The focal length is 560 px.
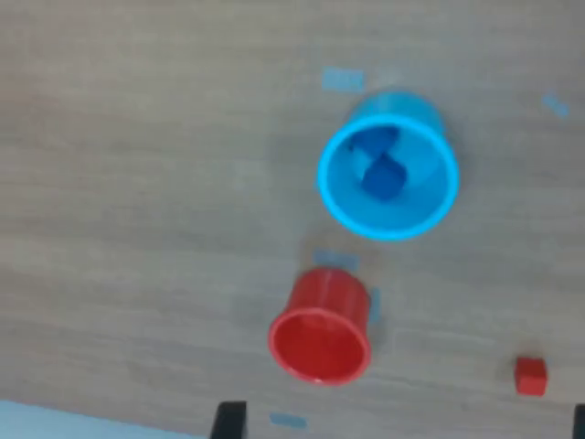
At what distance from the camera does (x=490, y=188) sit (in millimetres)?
467

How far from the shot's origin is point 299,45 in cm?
43.6

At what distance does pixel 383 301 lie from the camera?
1.829ft

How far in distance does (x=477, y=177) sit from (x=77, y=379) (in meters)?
0.57

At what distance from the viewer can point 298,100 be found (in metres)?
0.46

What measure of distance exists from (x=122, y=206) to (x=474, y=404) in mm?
425

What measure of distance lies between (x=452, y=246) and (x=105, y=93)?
0.34m

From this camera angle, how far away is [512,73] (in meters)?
0.41

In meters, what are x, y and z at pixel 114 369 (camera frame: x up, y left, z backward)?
(-0.187, 0.223, -0.712)

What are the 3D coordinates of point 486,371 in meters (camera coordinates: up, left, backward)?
(-0.154, -0.200, -0.577)

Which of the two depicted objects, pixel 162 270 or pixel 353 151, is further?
pixel 162 270

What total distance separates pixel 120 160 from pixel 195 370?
28.4 cm

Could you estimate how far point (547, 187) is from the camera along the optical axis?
17.96 inches

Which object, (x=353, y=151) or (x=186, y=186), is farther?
(x=186, y=186)

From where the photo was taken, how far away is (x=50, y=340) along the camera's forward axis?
0.71m

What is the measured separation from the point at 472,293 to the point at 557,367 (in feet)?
0.40

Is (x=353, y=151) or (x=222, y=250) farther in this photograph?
(x=222, y=250)

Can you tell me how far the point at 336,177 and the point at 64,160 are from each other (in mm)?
282

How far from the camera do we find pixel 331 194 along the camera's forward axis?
0.42 metres

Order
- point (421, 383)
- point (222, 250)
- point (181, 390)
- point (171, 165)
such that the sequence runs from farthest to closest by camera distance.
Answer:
point (181, 390), point (421, 383), point (222, 250), point (171, 165)

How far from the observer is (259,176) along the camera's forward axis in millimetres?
509

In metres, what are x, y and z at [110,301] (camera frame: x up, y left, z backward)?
(-0.092, 0.208, -0.645)

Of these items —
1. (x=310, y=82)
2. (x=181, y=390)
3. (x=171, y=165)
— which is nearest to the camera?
(x=310, y=82)
